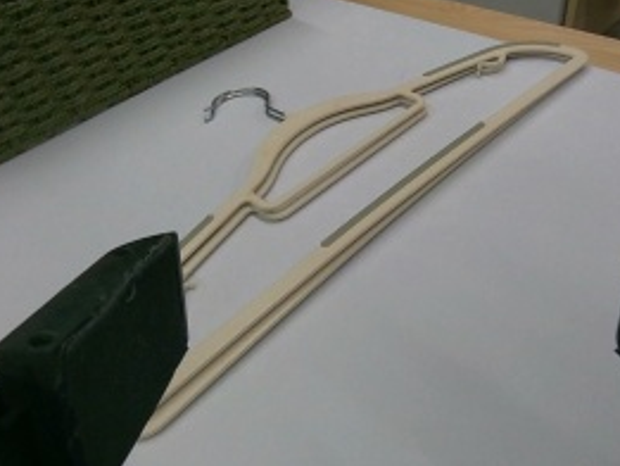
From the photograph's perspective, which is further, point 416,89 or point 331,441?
point 416,89

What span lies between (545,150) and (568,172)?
2.4 cm

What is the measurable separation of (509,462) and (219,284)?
171 mm

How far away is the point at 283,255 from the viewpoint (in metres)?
0.299

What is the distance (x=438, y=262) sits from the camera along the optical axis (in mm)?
276

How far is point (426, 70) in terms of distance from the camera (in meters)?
0.421

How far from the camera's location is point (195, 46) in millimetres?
479

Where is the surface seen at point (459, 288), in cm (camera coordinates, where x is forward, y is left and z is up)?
(26.1, -7.8, -2.9)

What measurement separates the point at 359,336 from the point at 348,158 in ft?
0.442

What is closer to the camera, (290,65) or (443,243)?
(443,243)

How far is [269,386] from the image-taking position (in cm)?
24.2

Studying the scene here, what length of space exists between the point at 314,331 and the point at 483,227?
0.373 ft

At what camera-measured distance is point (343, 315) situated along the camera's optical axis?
10.36 inches

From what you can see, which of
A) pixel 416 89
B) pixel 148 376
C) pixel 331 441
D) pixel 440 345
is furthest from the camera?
pixel 416 89

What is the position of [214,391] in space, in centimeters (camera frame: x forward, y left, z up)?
(24.5, 4.3, -7.3)

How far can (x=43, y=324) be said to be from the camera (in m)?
0.069

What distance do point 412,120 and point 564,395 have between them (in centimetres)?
22.1

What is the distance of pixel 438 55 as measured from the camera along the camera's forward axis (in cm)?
43.5

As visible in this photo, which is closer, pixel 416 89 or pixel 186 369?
pixel 186 369

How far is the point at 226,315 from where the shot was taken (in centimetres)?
27.7

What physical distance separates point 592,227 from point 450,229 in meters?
0.079

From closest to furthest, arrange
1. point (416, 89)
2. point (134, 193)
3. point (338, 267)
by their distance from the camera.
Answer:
1. point (338, 267)
2. point (134, 193)
3. point (416, 89)

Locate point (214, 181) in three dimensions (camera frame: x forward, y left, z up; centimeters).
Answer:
(35.9, 6.4, 3.5)
